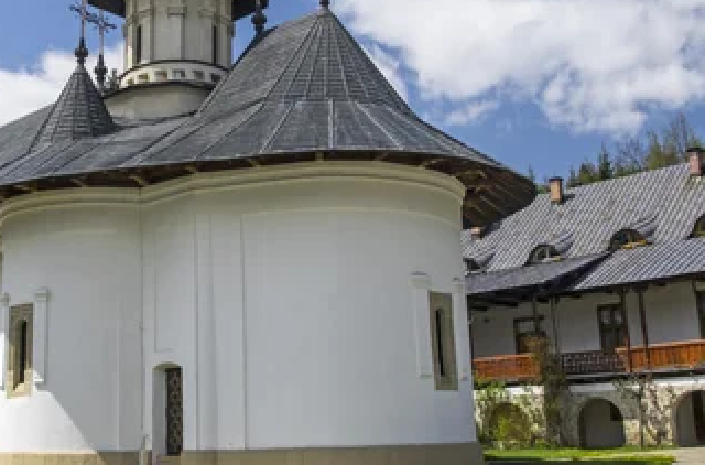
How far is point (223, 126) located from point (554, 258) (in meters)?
16.3

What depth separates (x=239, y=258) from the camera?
14.9 m

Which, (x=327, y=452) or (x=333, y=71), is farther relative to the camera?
(x=333, y=71)

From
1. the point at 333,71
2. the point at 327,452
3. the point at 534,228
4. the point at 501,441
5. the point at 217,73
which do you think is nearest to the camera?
the point at 327,452

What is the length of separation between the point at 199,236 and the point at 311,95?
10.9 ft

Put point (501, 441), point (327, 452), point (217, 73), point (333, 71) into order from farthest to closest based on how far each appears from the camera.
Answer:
point (501, 441)
point (217, 73)
point (333, 71)
point (327, 452)

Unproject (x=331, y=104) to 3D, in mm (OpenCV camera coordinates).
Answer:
(-355, -2136, 16129)

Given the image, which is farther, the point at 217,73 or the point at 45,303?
the point at 217,73

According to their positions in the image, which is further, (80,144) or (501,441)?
(501,441)

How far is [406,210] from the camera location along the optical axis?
50.7ft

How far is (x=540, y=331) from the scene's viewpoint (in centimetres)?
2944

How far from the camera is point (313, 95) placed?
16.7m

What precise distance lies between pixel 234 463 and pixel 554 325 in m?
16.7

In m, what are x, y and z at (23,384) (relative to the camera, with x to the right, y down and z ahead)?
(-5.48, 2.53, 15.92)

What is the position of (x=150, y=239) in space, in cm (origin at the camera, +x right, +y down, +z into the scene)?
(-336, 11, 1596)

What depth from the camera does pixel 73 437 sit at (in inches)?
605

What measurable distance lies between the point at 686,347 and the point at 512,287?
4.97 meters

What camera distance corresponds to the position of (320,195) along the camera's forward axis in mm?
14921

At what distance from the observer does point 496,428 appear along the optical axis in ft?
87.9

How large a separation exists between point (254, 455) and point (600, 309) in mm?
16332

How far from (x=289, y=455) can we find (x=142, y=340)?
327 centimetres

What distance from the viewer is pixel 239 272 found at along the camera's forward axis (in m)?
14.9

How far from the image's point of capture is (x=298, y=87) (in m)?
16.8
